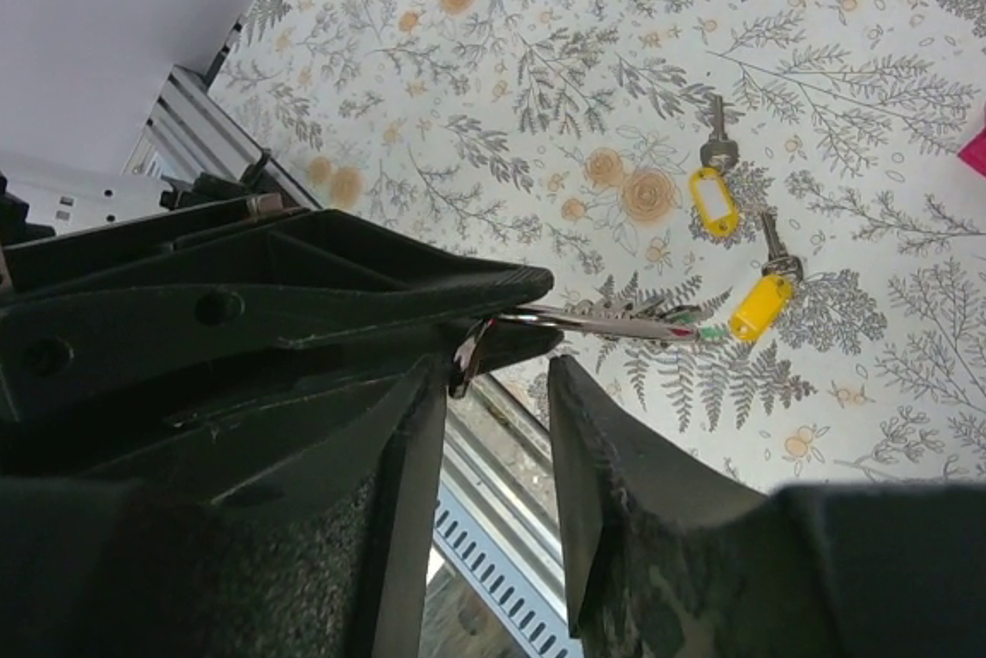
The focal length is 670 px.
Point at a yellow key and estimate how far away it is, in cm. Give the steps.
Pixel: (774, 292)
Edges: (738, 336), (785, 277)
Size in the image = sqrt((785 - 738)^2 + (336 - 277)^2) = 75 px
Actual size: about 4.8 cm
Distance = focal length * actual size / size in the image = 670 * 4.8 / 75 = 42.9 cm
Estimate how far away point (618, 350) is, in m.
0.481
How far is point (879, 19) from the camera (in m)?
0.419
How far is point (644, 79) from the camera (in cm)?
49.3
